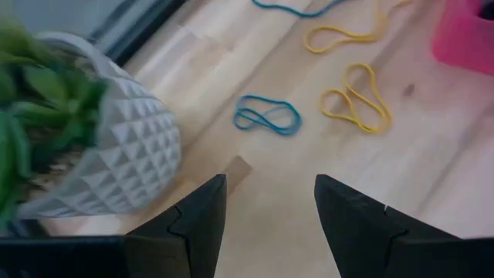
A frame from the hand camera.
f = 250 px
Compute the x-y correction (tool frame, no approach) needed to point the gripper at the pink bin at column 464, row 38. Tell me briefly.
Answer:
Go 17.8 centimeters to the right and 6.6 centimeters up.
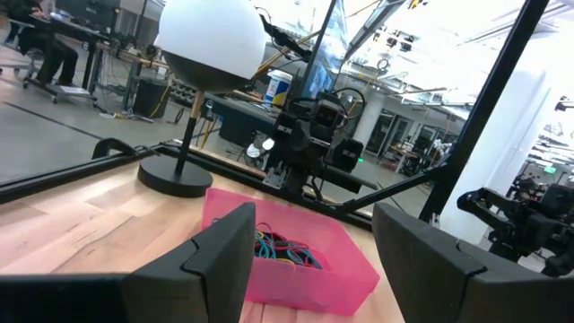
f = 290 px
Compute the x-y correction (tool frame, no approach) needed to point the gripper at the pink bin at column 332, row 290. Tell me briefly.
Answer:
Go 4.7 centimeters to the right and 23.9 centimeters down.
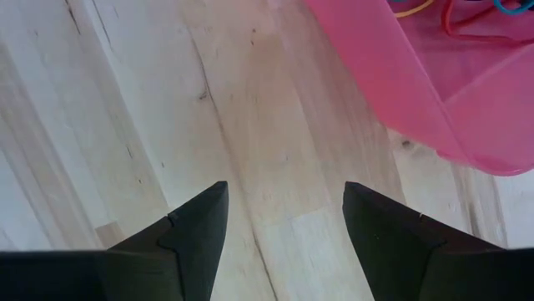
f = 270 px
Compute the x-y correction (tool frame, no approach) needed to point the gripper at the pink bin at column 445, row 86. Tell me briefly.
Answer:
Go 9.3 centimeters to the right and 3.5 centimeters up.
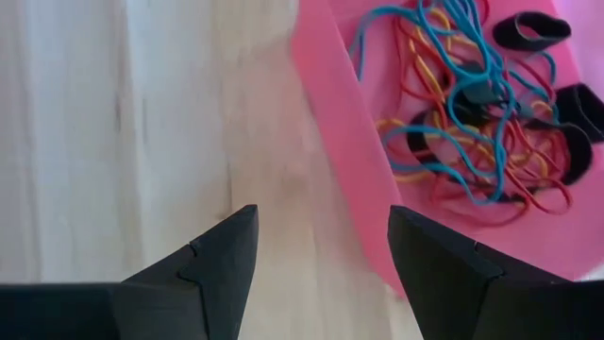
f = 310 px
Compute the x-y correction (tool frame, no approach) needed to point the gripper at the pink bin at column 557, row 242. Tell me briefly.
Answer:
Go 18.4 centimeters to the right and 7.8 centimeters down.
